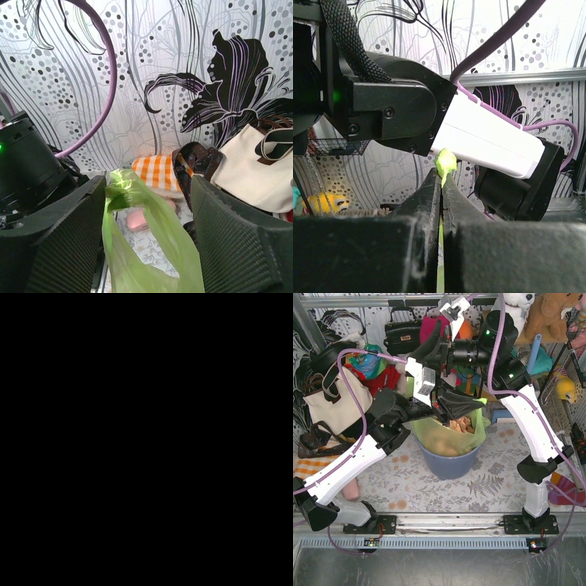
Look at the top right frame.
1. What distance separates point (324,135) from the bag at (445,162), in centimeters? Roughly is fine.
About 55 centimeters.
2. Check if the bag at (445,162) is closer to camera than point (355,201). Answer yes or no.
Yes.
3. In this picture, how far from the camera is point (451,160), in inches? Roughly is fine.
About 6 inches.
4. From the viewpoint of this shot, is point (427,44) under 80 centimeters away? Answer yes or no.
Yes.
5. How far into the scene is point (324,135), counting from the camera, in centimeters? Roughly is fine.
About 60 centimeters.
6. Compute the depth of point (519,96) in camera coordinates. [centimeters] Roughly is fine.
About 68 centimeters.
